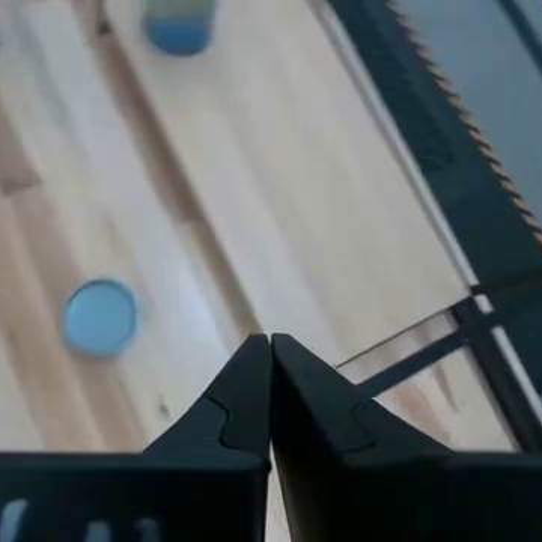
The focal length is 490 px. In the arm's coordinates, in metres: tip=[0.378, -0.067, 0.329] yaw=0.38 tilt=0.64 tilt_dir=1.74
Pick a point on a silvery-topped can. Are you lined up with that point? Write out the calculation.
Silvery-topped can: at (176, 32)
Spot straight below the gripper: (175, 394)
Gap right in the picture: about -0.012 m
Gap up in the picture: about 0.306 m
Picture right, in the arm's axes = (cos(yaw), sin(yaw)) = (cos(0.38), sin(0.38)) = (0.929, 0.371)
Picture up, in the arm's axes = (-sin(yaw), cos(yaw)) = (-0.371, 0.929)
Move = gap right * picture right + gap up * picture up = -0.012 * (0.929, 0.371) + 0.306 * (-0.371, 0.929) = (-0.125, 0.280) m
New position = tip + move = (0.378, -0.067) + (-0.125, 0.280) = (0.253, 0.213) m
Distance to move = sqrt((-0.125)^2 + 0.280^2) = 0.307 m
Lined up (within 0.02 m)? 0.307 >= 0.02, so no
